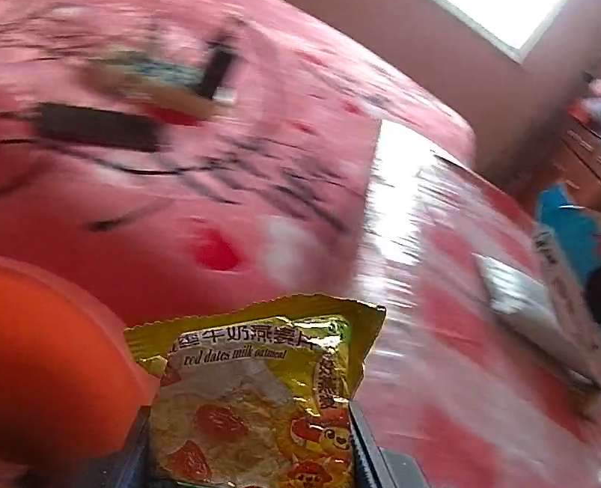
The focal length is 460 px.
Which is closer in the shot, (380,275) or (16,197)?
(380,275)

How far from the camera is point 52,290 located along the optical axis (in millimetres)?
221

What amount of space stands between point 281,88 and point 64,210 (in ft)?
1.728

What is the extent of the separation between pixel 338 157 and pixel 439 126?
72.1cm

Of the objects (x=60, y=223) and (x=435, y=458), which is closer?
(x=435, y=458)

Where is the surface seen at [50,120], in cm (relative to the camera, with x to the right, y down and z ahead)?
(-23.4, -12.5, 38.3)

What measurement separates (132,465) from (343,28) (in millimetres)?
2867

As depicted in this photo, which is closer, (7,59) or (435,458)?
(435,458)

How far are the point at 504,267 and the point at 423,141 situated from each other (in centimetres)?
25.1

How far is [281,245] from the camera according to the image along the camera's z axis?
0.401 m

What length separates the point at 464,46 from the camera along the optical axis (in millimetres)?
2421

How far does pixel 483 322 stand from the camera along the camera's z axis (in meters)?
0.304

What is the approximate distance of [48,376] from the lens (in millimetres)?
247

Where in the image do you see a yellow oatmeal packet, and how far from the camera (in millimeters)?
[257, 448], 93 millimeters

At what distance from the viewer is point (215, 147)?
1.637ft

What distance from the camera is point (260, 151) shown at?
0.540 metres

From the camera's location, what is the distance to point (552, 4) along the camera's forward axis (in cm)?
213.5

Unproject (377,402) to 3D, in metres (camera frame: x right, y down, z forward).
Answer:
(0.035, 0.069, 0.192)

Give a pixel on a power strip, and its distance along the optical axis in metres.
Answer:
[99,129], 0.411 metres
